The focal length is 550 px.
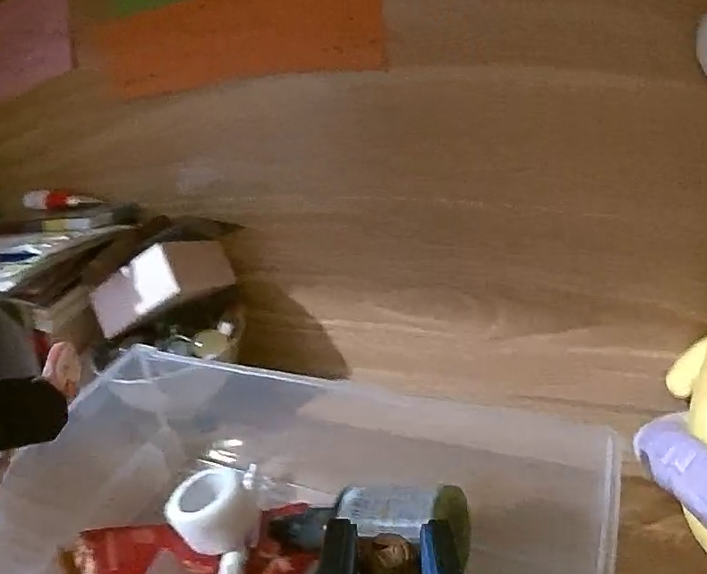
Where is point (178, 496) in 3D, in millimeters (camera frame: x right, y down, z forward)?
(-85, 97, 242)

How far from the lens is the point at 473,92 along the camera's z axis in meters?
0.292

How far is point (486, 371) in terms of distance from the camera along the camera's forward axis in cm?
35.5

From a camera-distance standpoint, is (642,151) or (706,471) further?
(642,151)

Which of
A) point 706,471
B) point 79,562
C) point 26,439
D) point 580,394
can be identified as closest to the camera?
point 26,439

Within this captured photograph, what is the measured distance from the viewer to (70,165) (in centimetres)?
40.3

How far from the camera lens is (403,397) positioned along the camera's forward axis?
0.789 ft

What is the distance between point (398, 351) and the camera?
1.222ft

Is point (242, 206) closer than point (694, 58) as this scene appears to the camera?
No

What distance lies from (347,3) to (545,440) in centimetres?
25.8

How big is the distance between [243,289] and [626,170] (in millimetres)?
264

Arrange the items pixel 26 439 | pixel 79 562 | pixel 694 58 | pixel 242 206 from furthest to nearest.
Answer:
1. pixel 242 206
2. pixel 694 58
3. pixel 79 562
4. pixel 26 439

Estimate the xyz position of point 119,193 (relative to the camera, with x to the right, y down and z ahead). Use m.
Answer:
(-0.179, -0.078, 0.398)

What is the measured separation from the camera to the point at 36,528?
21.9 centimetres

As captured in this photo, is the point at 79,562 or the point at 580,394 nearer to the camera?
the point at 79,562

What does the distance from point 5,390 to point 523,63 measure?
28.0cm

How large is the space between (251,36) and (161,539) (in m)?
0.292

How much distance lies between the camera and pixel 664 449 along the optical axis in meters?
0.203

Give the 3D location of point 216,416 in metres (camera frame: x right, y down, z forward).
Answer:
(-0.077, 0.069, 0.293)

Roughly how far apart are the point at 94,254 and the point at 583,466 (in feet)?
1.056

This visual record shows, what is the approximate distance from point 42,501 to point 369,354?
232 mm

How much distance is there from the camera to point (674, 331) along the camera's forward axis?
0.298 metres

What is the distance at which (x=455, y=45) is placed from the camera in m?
0.284
